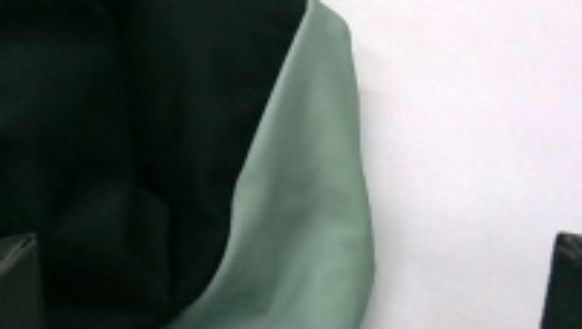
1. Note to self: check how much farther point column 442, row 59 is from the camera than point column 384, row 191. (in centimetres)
Looks like 5.1 centimetres.
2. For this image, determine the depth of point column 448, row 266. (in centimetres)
Depth: 18.1 centimetres.
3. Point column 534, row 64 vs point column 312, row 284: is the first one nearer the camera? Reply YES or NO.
NO
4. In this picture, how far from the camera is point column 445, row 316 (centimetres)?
It's about 16.9 centimetres away.
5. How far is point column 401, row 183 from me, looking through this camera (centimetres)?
Its depth is about 20.4 centimetres.
